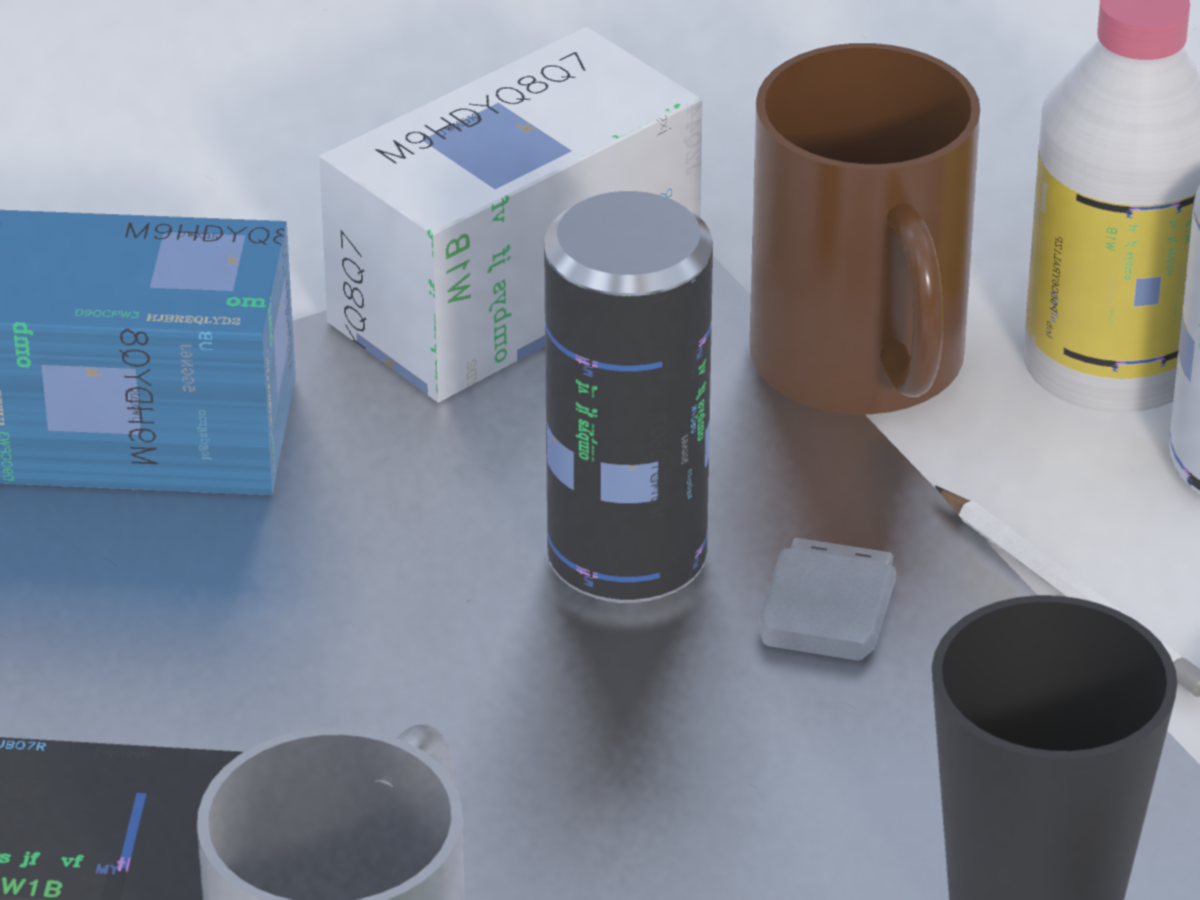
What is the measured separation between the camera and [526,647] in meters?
1.425

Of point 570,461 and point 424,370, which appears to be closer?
point 570,461

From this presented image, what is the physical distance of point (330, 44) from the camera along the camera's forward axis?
5.594 ft

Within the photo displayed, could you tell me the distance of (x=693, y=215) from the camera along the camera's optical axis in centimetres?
138.2

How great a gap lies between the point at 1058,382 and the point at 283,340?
10.61 inches

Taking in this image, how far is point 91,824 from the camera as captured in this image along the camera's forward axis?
4.325ft

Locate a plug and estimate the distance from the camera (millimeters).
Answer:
(827,599), 1430 millimeters

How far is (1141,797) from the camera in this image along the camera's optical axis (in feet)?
4.150

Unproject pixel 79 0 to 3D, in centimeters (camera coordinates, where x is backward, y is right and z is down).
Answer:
(-173.0, -20.5, -17.7)

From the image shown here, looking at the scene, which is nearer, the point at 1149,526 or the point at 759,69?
the point at 1149,526

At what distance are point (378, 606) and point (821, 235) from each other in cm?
19.5

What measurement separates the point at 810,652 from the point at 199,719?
0.650 feet

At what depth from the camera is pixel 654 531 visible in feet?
4.656

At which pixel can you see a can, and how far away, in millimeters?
(627, 395), 1382 millimeters

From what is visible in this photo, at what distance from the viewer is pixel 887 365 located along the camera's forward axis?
1.498m

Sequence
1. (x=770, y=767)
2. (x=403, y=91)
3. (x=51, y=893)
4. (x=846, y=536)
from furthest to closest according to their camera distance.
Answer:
(x=403, y=91) → (x=846, y=536) → (x=770, y=767) → (x=51, y=893)

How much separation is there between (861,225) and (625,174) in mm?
103

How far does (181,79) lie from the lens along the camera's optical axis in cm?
168.6

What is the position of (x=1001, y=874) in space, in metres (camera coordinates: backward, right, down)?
(-1.275, 0.117, 0.123)
